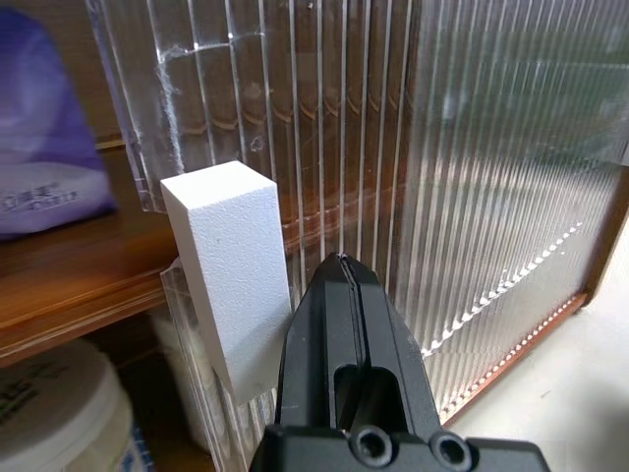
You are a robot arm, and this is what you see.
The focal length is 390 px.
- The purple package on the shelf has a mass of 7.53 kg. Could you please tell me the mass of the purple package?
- 7.53 kg
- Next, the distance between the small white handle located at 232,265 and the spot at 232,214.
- 0.4 in
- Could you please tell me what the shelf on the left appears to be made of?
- Brown wood, it seems
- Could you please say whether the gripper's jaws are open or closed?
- Closed
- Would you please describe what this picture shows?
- A black gripper is next to a white block-shaped handle on a clear ridged panel, with wooden shelves holding a purple package and a whitish tub on the left.
